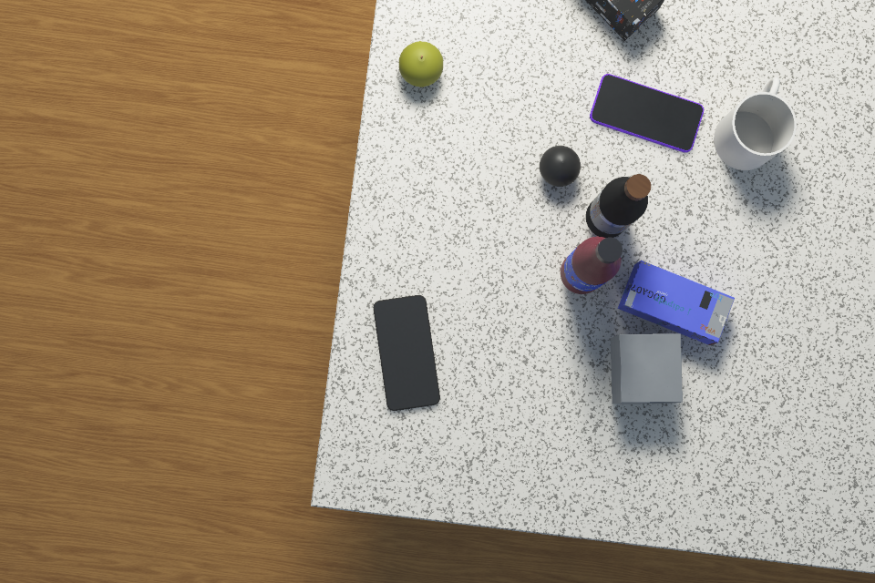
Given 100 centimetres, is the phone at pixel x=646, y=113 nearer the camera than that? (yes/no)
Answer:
No
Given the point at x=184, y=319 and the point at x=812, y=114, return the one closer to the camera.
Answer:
The point at x=812, y=114
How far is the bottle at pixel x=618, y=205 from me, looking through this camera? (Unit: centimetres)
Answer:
166 centimetres
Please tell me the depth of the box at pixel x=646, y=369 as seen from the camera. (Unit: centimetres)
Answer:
174 centimetres
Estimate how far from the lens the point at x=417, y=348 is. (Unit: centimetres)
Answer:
179 centimetres
